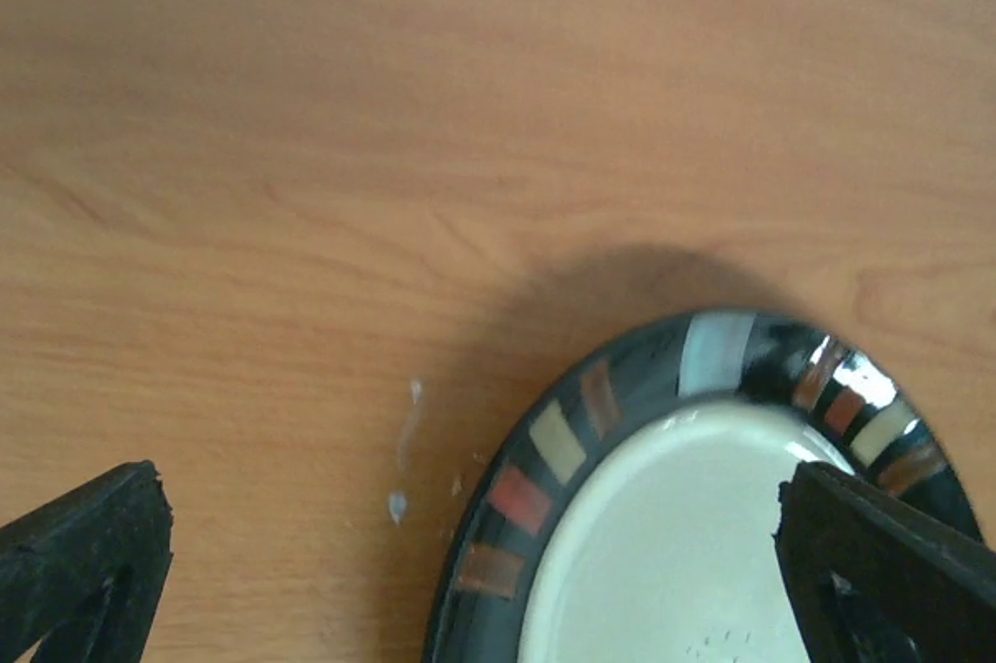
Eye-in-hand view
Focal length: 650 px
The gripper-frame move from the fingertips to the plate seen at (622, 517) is 48mm right, 87mm down and 82mm forward.
